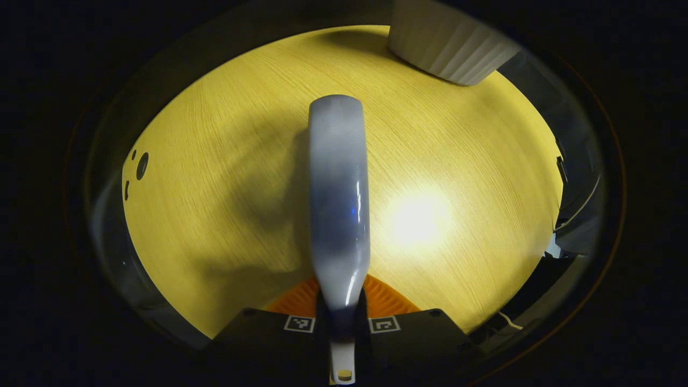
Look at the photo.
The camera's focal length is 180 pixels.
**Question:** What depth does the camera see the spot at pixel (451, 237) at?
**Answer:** 141 millimeters

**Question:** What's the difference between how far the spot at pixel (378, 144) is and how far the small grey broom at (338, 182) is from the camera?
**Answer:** 49 millimeters

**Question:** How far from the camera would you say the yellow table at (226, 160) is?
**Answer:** 131 millimeters

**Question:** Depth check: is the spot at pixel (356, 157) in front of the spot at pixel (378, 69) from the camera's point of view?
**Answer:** yes

